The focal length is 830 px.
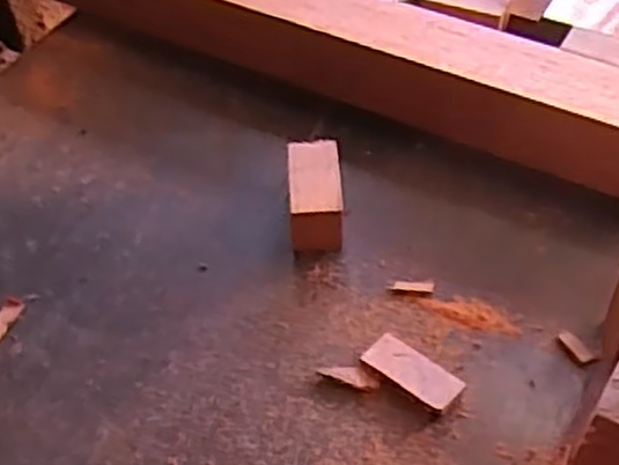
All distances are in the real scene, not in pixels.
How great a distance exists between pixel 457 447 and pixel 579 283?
115mm

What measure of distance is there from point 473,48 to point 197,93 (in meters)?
0.177

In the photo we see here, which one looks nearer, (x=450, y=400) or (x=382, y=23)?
(x=450, y=400)

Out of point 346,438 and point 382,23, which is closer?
point 346,438

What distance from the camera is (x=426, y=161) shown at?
1.645 ft

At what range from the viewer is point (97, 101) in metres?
0.544

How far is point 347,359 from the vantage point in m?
0.412

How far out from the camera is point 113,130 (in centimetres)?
52.7

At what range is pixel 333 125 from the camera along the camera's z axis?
0.525m

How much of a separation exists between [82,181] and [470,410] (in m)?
0.263

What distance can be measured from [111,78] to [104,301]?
181 millimetres

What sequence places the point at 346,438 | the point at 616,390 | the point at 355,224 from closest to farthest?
1. the point at 616,390
2. the point at 346,438
3. the point at 355,224

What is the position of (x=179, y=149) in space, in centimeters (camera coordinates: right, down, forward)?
(-7.9, -5.0, 51.0)

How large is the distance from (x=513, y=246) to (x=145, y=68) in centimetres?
27.2

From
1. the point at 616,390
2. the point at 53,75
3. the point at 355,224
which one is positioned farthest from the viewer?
the point at 53,75

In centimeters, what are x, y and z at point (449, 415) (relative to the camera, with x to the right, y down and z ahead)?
(6.6, 8.7, 38.9)

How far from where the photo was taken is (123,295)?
17.46 inches

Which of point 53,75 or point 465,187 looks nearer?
point 465,187

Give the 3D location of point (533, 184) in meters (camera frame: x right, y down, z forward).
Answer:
(0.129, -0.027, 0.479)

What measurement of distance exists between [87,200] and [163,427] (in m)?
0.158

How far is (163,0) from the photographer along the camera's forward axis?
55.8 centimetres

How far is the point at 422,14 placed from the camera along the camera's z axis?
0.517 meters

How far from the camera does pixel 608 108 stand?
1.507 ft
